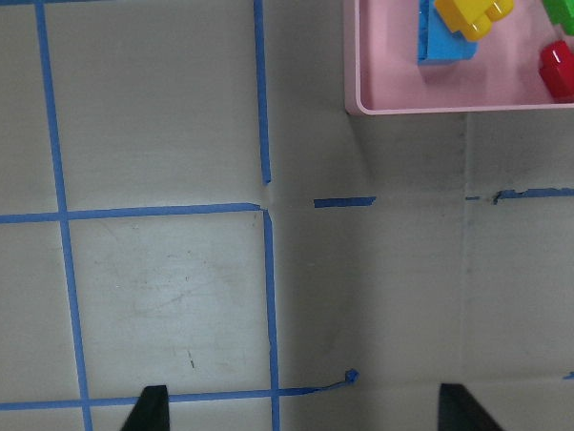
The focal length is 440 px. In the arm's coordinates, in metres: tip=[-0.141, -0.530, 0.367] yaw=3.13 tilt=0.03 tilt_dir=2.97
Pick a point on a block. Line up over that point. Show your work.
Block: at (441, 47)
Spot straight below the gripper: (273, 242)
Gap right in the picture ≈ 0.182 m
Gap up in the picture ≈ 0.208 m
Picture right, in the arm's axes = (cos(yaw), sin(yaw)) = (cos(3.13), sin(3.13)) = (-1.000, 0.012)
Picture up, in the arm's axes = (-sin(yaw), cos(yaw)) = (-0.012, -1.000)
Move = gap right × picture right + gap up × picture up = 0.182 × (-1.000, 0.012) + 0.208 × (-0.012, -1.000) = (-0.184, -0.206) m
Target = tip + move = (-0.141, -0.530) + (-0.184, -0.206) = (-0.325, -0.736) m
Distance to move = √((-0.184)² + (-0.206)²) = 0.276 m
Already lined up (within 0.02 m)? 0.276 ≥ 0.02, so no
